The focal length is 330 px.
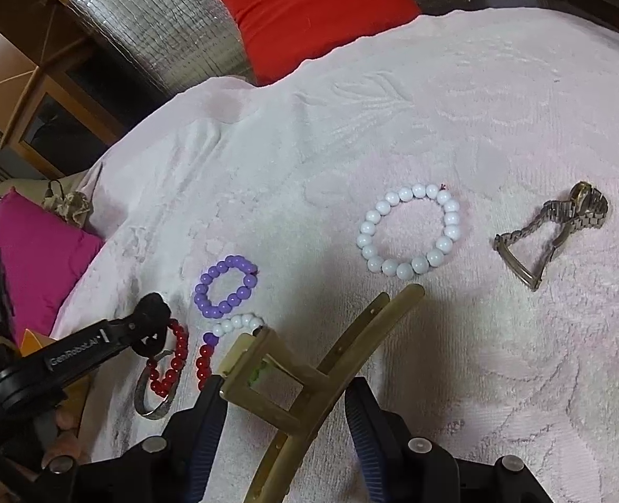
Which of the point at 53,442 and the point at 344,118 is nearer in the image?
the point at 53,442

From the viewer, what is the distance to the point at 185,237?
0.329 metres

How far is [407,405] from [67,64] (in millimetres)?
1133

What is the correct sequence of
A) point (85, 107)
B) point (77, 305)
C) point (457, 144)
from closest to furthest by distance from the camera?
point (457, 144)
point (77, 305)
point (85, 107)

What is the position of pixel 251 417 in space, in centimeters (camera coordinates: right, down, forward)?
(-3.3, 9.5, 16.7)

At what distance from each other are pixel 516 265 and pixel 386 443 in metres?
0.121

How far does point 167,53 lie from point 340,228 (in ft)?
3.178

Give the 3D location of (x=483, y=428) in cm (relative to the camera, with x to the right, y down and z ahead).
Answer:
(7.7, 7.2, 10.9)

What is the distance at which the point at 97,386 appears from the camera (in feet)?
0.891

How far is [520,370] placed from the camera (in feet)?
0.381

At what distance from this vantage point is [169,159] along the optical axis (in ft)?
1.712

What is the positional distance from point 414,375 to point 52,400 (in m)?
0.194

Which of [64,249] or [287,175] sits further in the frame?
[64,249]

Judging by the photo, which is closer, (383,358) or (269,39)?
(383,358)

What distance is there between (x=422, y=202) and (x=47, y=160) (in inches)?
48.93

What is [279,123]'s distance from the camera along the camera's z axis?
387 mm

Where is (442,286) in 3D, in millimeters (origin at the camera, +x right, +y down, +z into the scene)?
(70, 16, 160)

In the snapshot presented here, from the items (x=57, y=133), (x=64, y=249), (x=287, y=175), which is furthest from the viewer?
(x=57, y=133)

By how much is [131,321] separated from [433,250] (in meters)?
0.193

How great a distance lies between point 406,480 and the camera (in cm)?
6.0

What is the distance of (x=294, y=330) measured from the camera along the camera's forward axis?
0.189 metres

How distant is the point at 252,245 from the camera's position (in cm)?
25.4

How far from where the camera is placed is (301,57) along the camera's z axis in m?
0.602
